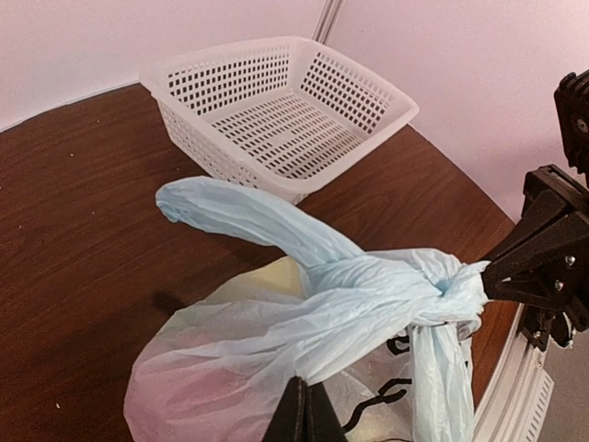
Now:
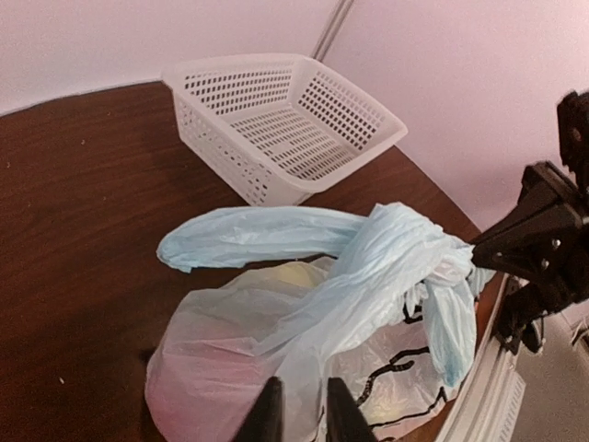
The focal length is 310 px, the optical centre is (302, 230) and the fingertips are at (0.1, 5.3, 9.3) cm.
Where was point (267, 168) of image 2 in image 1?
[253, 171]
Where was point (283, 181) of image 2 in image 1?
[271, 184]
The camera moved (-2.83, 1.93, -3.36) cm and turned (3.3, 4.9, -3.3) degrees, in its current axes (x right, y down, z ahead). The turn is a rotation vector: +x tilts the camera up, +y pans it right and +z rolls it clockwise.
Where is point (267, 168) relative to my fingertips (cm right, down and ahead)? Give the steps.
Match in image 1: (253, 171)
Lens distortion: small
Corrected for the turn = (253, 171) rotated by (-3.3, -4.9, 3.3) degrees = (229, 185)
Shift in x = 229 - 267 = -38 px
Pixels from centre = 229 - 302 = -73 px
Depth = (focal length · move right - pixels from centre · move ahead) / shift = (310 · (-2.83) - (-73) · (-3.36)) / (-38) = (-877.3 - 245.28) / (-38) = -1122.58 / (-38) = 29.5 cm
Right of the camera = (x - centre x) · depth / focal length = (267 - 302) · 29.5 / 310 = -3.3 cm
Down from the camera = (y - centre y) · depth / focal length = (168 - 230) · 29.5 / 310 = -5.9 cm
From the fingertips = (right, down, depth) - fingertips = (-3.3, -5.9, 29.5) - (0.1, 5.3, 9.3) = (-3.4, -11.2, 20.2) cm
Between the fingers? no
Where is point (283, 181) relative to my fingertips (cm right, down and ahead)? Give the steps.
Match in image 1: (271, 184)
Lens distortion: small
Corrected for the turn = (271, 184) rotated by (-3.3, -4.9, 3.3) degrees = (246, 199)
Shift in x = 246 - 283 = -37 px
Pixels from centre = 246 - 302 = -56 px
Depth = (focal length · move right - pixels from centre · move ahead) / shift = (310 · (-2.83) - (-56) · (-3.36)) / (-37) = (-877.3 - 188.16) / (-37) = -1065.46 / (-37) = 28.8 cm
Right of the camera = (x - centre x) · depth / focal length = (283 - 302) · 28.8 / 310 = -1.8 cm
Down from the camera = (y - centre y) · depth / focal length = (181 - 230) · 28.8 / 310 = -4.6 cm
From the fingertips = (right, down, depth) - fingertips = (-1.8, -4.6, 28.8) - (0.1, 5.3, 9.3) = (-1.9, -9.9, 19.5) cm
Between the fingers? no
